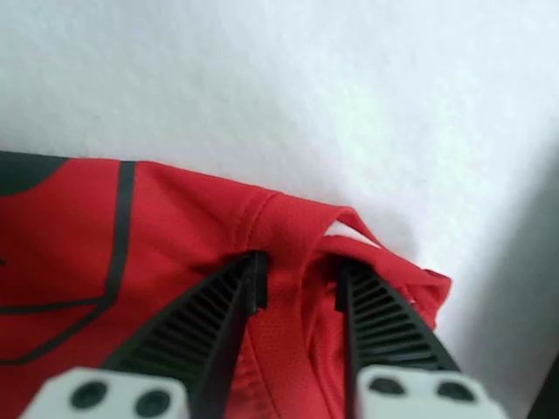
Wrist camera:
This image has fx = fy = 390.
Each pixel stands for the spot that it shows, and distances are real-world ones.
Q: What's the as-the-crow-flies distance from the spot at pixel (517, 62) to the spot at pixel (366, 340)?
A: 3.5 inches.
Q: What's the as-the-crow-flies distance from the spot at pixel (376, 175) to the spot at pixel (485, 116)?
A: 1.4 inches.
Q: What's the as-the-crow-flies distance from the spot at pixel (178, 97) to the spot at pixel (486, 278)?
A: 4.4 inches.
